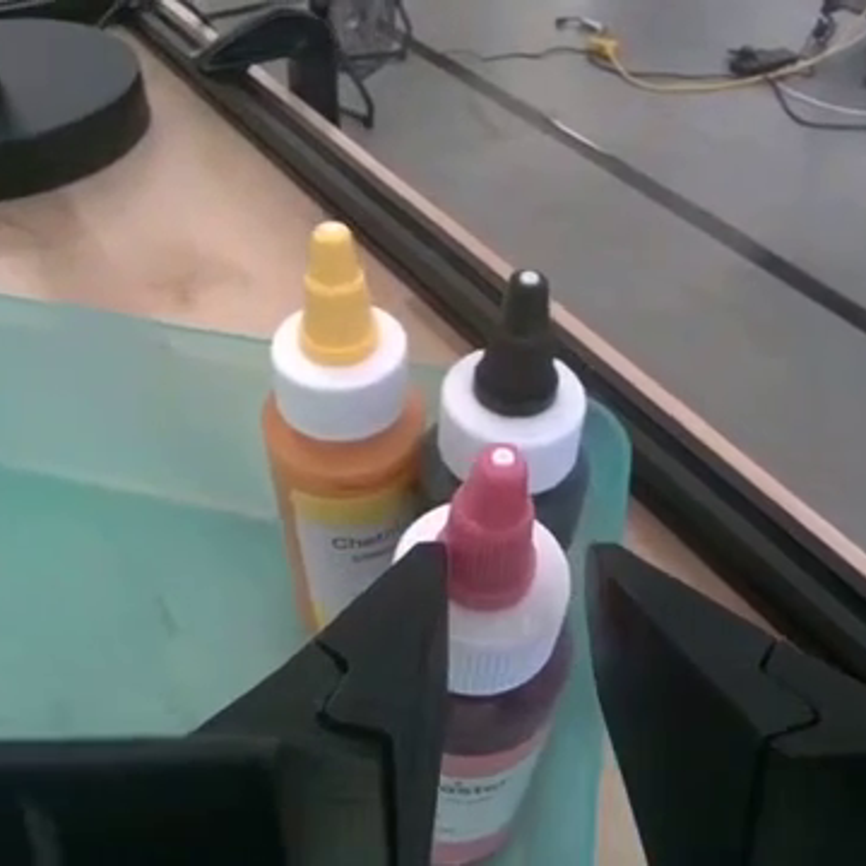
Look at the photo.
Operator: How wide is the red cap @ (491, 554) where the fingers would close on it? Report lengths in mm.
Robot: About 12 millimeters
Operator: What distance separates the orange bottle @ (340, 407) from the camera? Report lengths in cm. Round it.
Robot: About 15 centimeters
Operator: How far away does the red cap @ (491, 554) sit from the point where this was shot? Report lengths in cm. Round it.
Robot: About 11 centimeters
